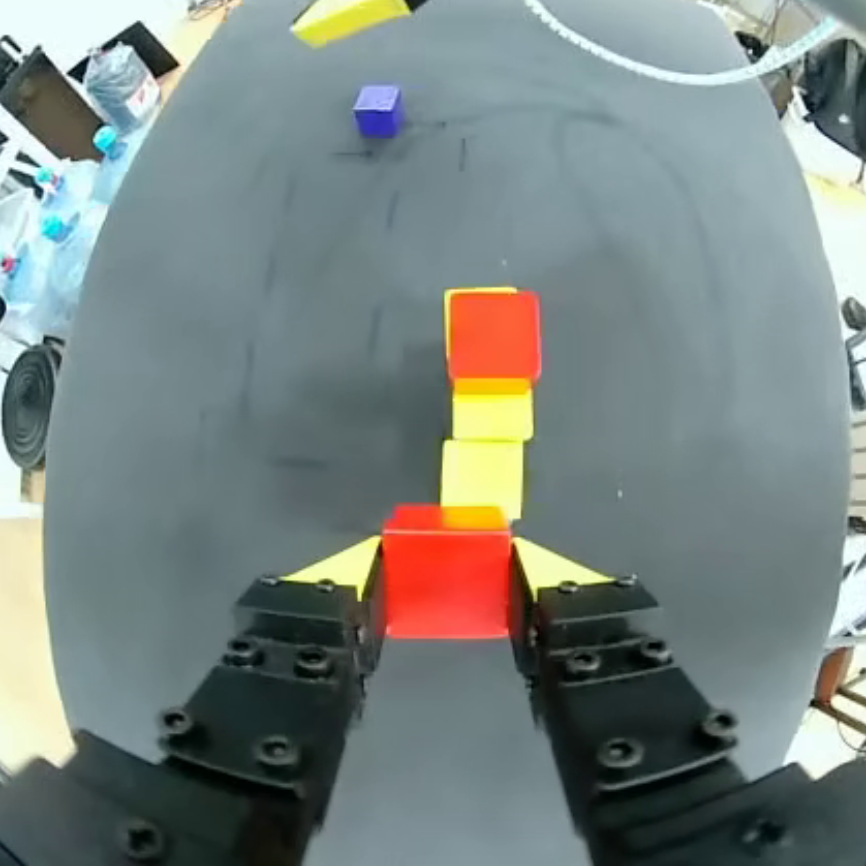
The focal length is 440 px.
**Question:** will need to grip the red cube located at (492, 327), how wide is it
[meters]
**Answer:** ~0.030 meters

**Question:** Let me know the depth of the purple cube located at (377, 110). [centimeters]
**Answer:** ~27.9 centimeters

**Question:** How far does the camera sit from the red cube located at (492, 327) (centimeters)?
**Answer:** ~14.4 centimeters

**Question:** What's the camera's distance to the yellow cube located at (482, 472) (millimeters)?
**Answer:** ~163 millimeters

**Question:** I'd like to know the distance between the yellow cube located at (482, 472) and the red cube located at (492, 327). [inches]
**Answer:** ~2.2 inches

